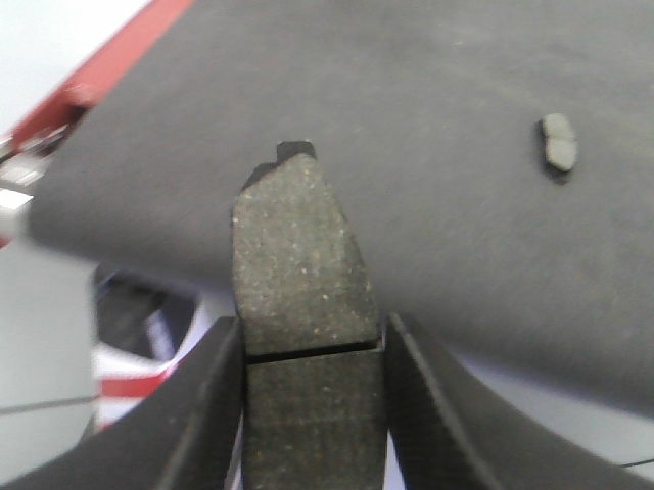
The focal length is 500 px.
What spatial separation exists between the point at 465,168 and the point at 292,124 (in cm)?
19.1

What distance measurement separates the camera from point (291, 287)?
0.12 m

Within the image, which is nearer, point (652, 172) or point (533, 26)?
point (652, 172)

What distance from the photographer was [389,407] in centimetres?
11.2

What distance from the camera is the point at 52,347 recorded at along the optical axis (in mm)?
1154

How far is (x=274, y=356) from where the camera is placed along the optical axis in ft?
0.37

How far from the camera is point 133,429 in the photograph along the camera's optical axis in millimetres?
74

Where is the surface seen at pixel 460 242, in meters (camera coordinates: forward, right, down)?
(0.469, 0.134, 0.018)

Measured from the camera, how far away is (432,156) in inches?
21.33

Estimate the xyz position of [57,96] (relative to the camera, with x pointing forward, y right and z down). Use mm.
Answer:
(533, -270, -134)

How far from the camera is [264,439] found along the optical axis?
111mm

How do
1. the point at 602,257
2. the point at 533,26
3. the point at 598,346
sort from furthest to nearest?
the point at 533,26 > the point at 602,257 > the point at 598,346

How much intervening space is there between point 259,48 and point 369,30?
16.7 cm

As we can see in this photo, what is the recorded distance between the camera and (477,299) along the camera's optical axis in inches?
17.15

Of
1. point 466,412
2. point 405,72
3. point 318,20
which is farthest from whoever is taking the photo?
point 318,20

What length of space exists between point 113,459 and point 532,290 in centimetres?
43.8

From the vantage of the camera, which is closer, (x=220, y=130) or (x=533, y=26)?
(x=220, y=130)

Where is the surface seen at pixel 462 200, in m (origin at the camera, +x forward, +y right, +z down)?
(0.505, 0.147, -0.023)

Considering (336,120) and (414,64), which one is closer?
(336,120)

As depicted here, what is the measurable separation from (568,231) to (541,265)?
0.199ft

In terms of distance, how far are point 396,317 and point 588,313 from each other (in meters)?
0.39

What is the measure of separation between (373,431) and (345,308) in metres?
0.03

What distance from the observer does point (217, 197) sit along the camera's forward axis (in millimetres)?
464
